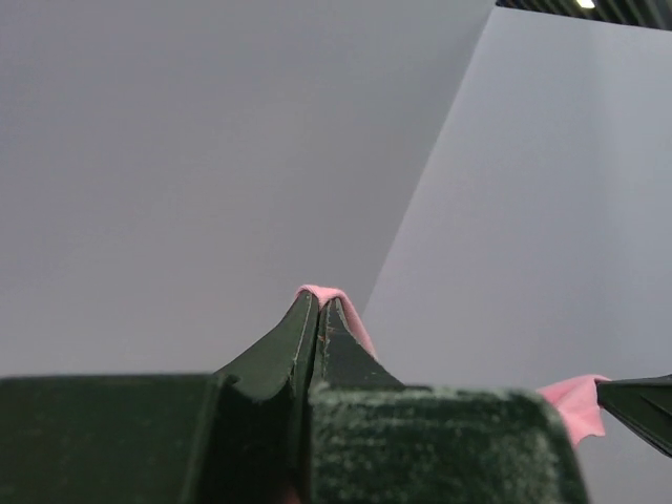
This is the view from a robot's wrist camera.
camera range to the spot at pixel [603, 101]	71.1cm
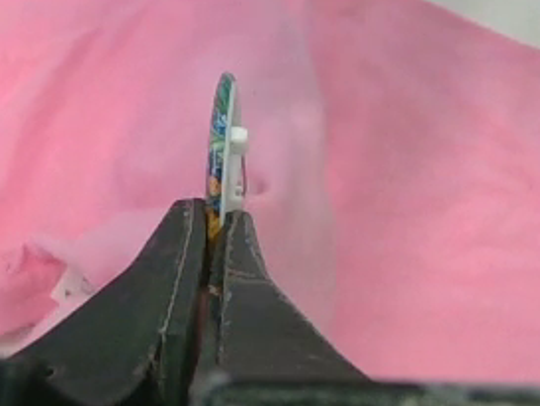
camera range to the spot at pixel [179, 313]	9.4cm
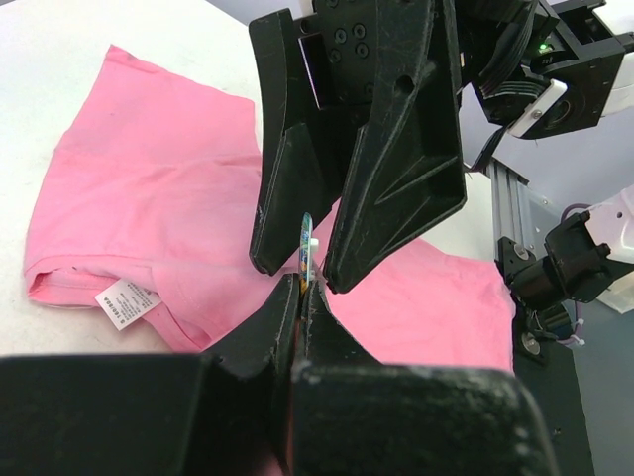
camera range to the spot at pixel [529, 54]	21.9cm
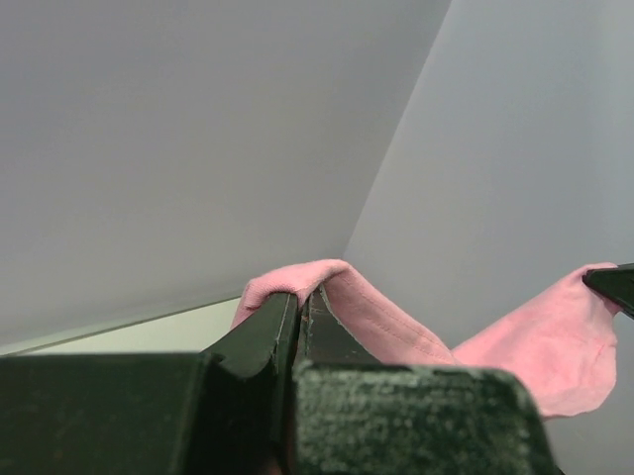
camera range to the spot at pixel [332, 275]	13.9cm
